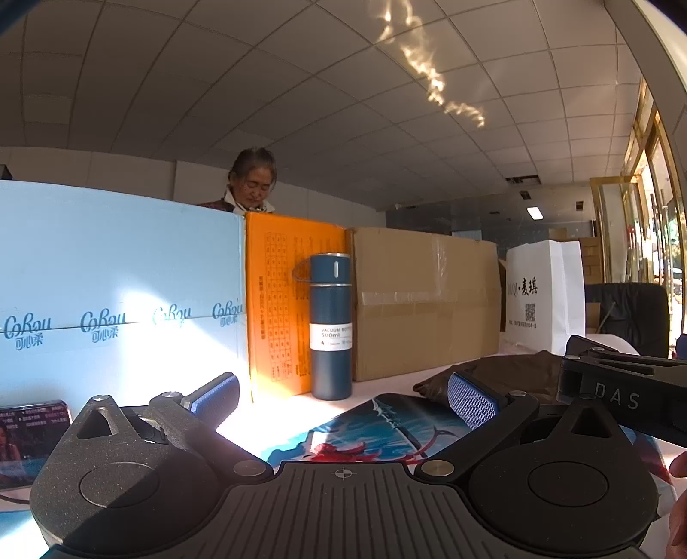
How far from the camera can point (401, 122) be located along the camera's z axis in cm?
294.5

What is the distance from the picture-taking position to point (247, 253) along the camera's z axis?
0.44 m

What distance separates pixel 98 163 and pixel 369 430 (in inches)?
161.70

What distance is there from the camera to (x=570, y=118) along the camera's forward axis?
2.30 meters

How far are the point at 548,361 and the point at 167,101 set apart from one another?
3174 mm

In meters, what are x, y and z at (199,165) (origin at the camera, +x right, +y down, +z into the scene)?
(-1.933, -1.728, 3.700)

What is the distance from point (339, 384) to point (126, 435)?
0.42m

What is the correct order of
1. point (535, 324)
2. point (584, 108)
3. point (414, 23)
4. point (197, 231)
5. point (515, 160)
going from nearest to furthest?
point (197, 231), point (535, 324), point (414, 23), point (584, 108), point (515, 160)

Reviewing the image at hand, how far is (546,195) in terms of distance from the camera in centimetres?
456.1

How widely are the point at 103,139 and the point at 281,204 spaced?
109.98 inches

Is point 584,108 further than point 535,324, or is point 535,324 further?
point 584,108

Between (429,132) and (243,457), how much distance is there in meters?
3.67

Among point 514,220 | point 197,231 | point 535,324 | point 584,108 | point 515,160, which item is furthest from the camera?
point 514,220

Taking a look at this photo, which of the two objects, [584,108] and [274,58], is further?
[584,108]

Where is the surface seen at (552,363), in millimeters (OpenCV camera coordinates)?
(328, 108, 422)

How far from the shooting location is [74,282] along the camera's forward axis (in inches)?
8.85

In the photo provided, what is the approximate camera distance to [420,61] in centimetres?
193.6

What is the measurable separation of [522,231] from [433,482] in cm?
665.8

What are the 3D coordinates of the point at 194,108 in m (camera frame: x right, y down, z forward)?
(-1.401, -1.745, 2.379)

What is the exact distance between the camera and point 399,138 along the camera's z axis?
10.781 feet

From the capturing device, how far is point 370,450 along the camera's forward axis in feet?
0.98

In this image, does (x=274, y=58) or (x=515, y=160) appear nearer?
(x=274, y=58)

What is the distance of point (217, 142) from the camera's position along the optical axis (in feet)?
10.40
